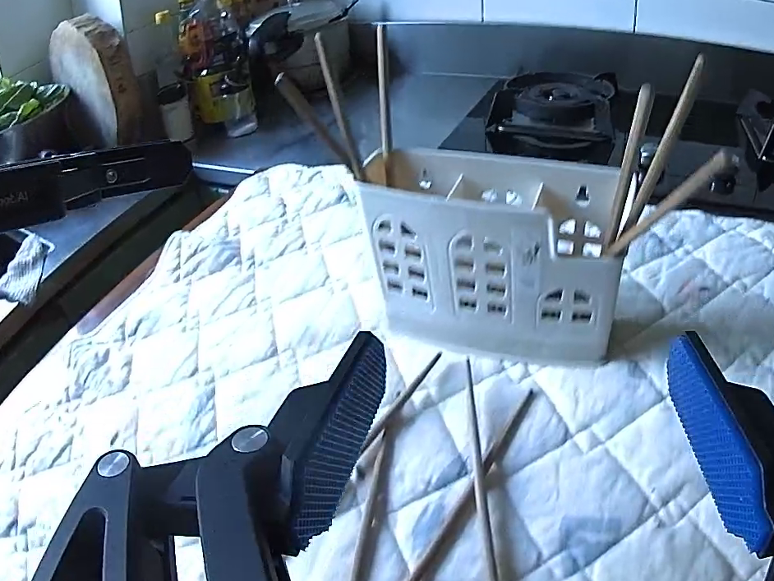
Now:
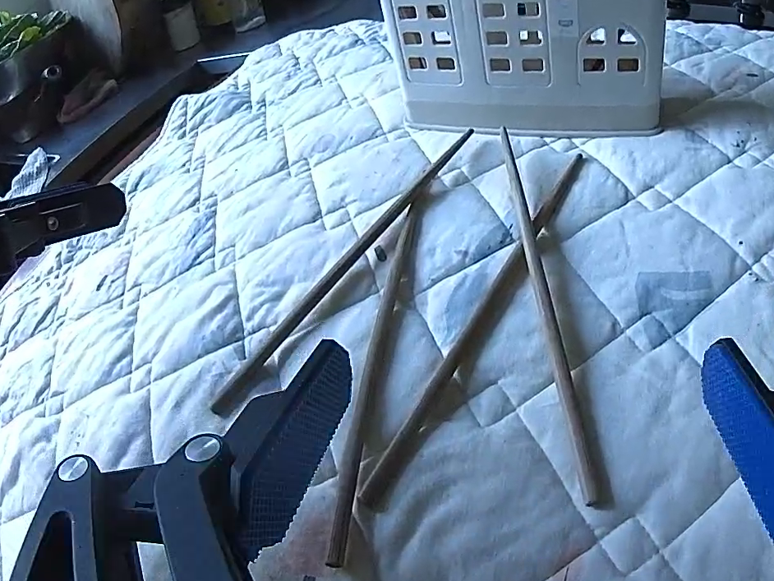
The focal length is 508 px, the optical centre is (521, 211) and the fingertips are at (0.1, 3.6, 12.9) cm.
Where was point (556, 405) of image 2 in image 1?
out of view
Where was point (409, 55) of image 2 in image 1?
[388, 279]
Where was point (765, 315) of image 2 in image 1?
[658, 558]
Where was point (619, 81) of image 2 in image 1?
[573, 327]
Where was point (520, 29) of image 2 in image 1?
[487, 281]
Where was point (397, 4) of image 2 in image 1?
[378, 239]
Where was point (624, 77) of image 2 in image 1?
[577, 325]
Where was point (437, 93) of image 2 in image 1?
[411, 312]
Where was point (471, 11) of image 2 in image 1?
[444, 262]
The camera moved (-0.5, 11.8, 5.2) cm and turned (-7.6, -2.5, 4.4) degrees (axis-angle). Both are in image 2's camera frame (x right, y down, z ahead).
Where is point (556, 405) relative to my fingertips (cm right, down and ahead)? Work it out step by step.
In image 1: out of view, so can't triangulate
Depth by eye ≈ 19.3 cm
Right of the camera ≈ 1.4 cm
Down from the camera ≈ 7.8 cm
From the fingertips = (right, down, depth) - fingertips = (1.4, 7.8, 19.3) - (0.1, 3.6, 12.9) = (1.3, 4.2, 6.4) cm
Would the fingertips close on that exact spot? no
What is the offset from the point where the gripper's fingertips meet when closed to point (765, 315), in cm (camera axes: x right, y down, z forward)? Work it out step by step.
In image 1: (658, 558)
Lens distortion: too large to triangulate
Depth by eye ≈ 21.4 cm
Right of the camera ≈ 11.4 cm
Down from the camera ≈ 4.9 cm
From the fingertips = (right, down, depth) - fingertips = (11.4, 4.9, 21.4) - (0.1, 3.6, 12.9) = (11.3, 1.3, 8.5) cm
Would the fingertips close on that exact spot? no
